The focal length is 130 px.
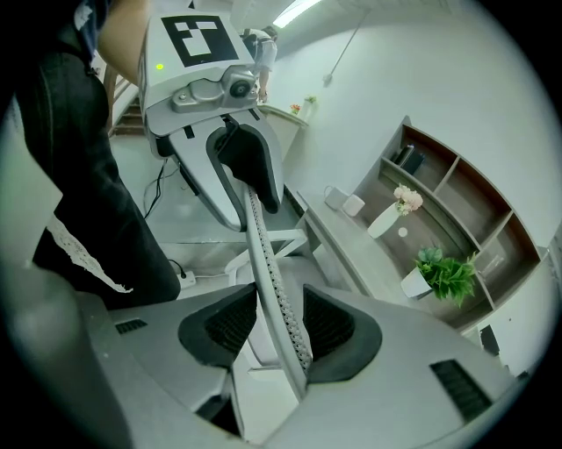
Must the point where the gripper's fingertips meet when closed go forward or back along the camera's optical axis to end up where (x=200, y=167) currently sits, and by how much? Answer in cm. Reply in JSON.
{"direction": "back", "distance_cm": 1.9}

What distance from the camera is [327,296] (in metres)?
0.09

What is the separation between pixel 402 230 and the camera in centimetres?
55.6

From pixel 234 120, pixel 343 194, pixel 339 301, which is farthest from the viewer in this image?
pixel 343 194

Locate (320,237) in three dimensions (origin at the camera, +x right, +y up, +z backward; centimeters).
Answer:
(15.8, -6.1, -52.4)

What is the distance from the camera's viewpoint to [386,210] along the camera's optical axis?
0.53 m

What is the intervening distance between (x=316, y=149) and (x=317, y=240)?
80.9 centimetres

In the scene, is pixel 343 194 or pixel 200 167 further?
pixel 343 194

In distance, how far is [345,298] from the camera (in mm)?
78

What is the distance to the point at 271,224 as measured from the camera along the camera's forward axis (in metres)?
1.03

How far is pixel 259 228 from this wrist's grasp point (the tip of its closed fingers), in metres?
0.05

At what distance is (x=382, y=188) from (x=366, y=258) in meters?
0.47

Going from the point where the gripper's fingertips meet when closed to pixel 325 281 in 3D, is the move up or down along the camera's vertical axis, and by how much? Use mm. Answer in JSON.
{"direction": "down", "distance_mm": 335}

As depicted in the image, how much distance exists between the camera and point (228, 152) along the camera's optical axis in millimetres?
149

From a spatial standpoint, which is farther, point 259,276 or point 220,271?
point 220,271

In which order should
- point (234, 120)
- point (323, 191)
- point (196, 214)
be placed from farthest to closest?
1. point (323, 191)
2. point (196, 214)
3. point (234, 120)

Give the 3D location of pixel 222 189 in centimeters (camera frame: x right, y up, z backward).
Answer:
(-4.6, 2.5, -9.7)

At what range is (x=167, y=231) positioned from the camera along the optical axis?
0.60 meters

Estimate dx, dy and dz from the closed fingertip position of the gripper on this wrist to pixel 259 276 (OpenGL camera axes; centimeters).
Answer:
(-1.1, 0.8, 0.3)

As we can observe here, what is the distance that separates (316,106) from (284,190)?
37.46 inches

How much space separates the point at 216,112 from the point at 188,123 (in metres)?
0.03

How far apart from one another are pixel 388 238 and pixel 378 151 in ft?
1.72

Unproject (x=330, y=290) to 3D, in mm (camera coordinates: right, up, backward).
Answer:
(39, -55, -96)

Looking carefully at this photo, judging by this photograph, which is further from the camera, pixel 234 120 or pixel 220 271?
pixel 220 271

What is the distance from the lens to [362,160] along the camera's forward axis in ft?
2.43

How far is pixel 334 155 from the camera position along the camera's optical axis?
3.040 ft

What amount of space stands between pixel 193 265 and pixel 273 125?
1170 mm
